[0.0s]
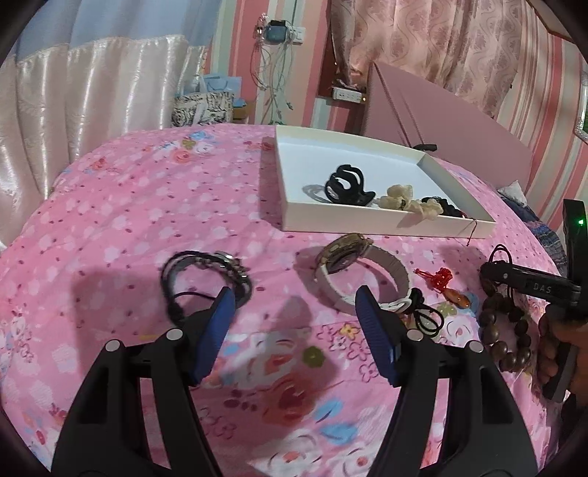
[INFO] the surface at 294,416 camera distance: 9.6cm.
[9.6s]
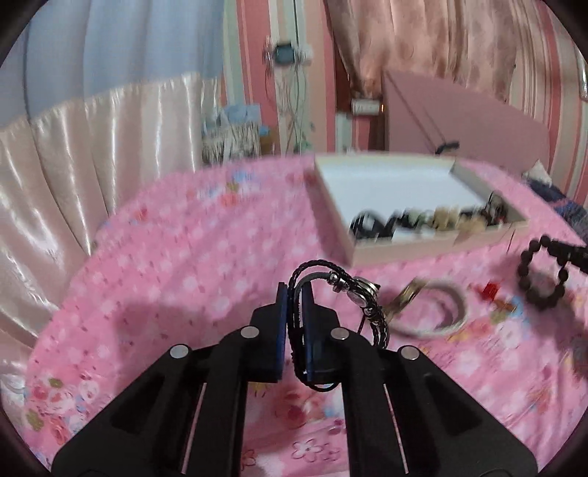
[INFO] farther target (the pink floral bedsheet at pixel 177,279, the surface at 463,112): The surface at 463,112.
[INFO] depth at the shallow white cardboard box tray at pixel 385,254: 20.8cm.
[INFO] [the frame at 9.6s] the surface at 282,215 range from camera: 30.0cm.
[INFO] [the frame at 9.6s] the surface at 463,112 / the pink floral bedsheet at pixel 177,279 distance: 148.3cm.
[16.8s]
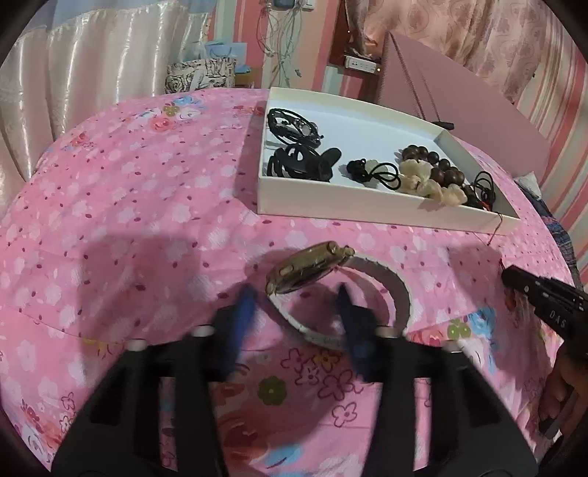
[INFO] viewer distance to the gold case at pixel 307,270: 10.5cm.
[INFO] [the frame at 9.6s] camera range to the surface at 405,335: 15.5cm.
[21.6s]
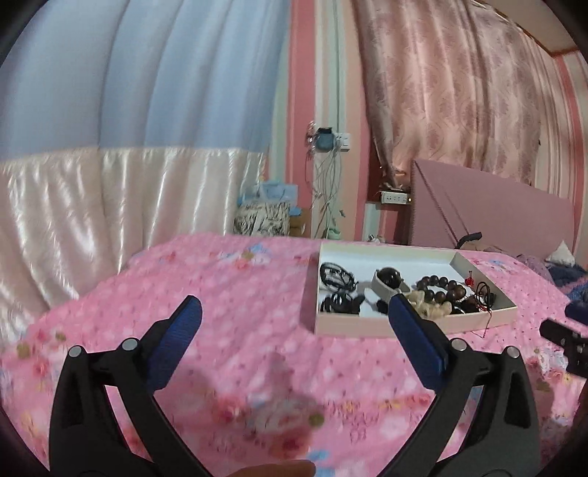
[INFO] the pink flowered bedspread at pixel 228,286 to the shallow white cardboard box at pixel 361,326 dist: 20.8cm.
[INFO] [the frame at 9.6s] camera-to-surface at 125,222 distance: 29.7cm.
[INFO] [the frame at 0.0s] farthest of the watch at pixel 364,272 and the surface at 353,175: The surface at 353,175.
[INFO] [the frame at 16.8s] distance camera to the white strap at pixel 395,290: 11.9cm.
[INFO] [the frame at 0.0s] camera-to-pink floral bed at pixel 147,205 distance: 20.3cm.
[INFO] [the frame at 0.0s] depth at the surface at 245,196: 24.4cm.
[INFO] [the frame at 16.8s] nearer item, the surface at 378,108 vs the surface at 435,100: The surface at 378,108.
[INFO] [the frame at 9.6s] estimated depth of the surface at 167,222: 28.8cm.
